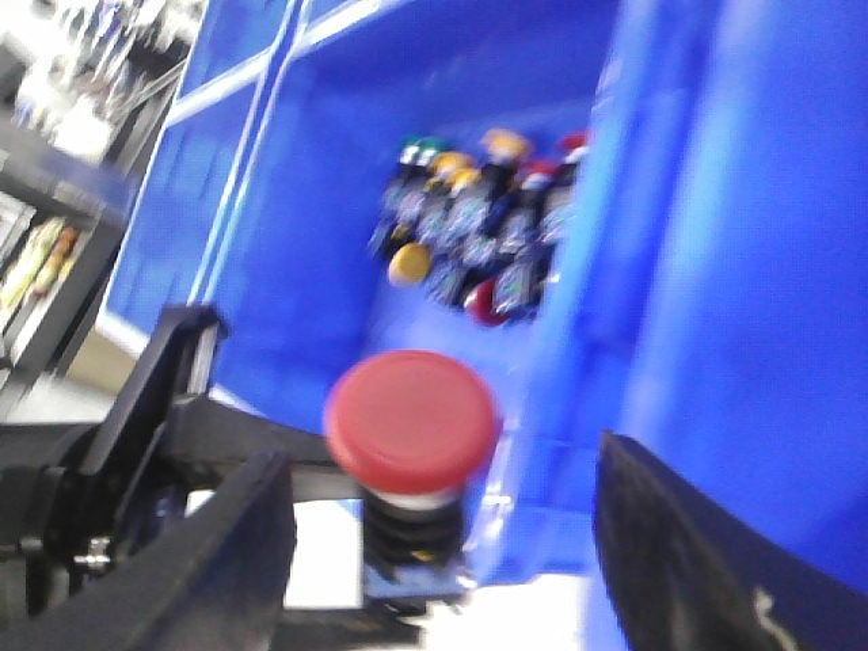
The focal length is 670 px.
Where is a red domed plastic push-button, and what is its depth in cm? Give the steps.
Pixel: (411, 417)
Edges: (326, 428), (496, 416)
Size in the image = √((496 - 326)² + (428 - 416)²) = 170 px
Real size ≈ 3.8 cm
Distance from the camera = focal length × real size / size in the image = 670 × 3.8 / 170 = 15.0 cm
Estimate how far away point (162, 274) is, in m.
0.940
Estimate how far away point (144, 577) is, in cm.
7.6
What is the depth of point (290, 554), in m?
0.112
